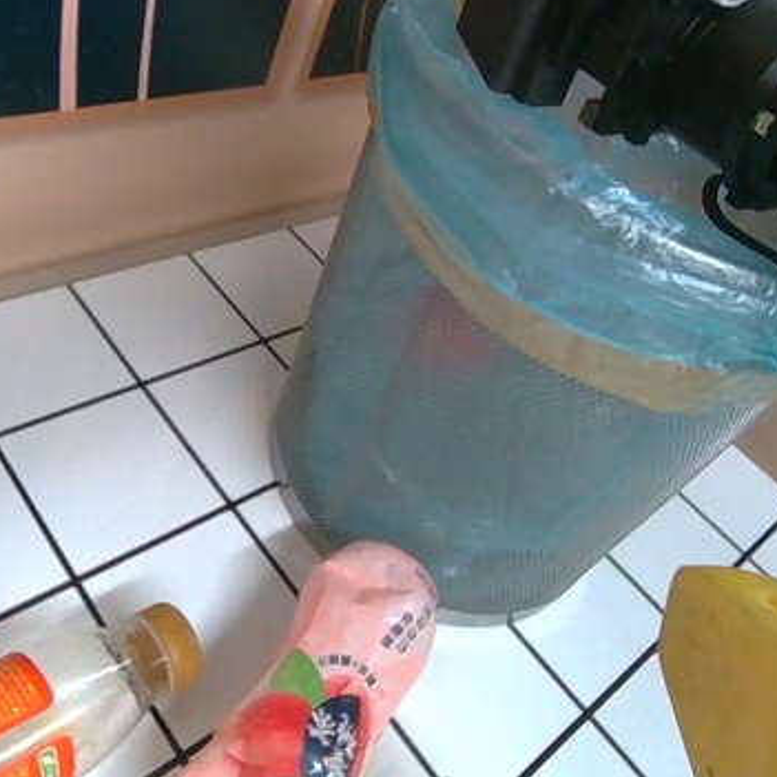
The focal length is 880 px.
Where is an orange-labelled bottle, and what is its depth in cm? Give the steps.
Position in the image: (18, 738)
Opposite edges: (13, 652), (78, 775)
Size in the image = sqrt((78 - 13)**2 + (775 - 652)**2) = 139 px
Real size ~ 5.5 cm
Distance = focal length * real size / size in the image = 880 * 5.5 / 139 = 34.8 cm
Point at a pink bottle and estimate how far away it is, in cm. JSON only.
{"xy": [328, 693], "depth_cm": 37.4}
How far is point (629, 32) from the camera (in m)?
0.29
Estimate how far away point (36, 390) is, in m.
0.53
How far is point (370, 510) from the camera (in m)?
0.45
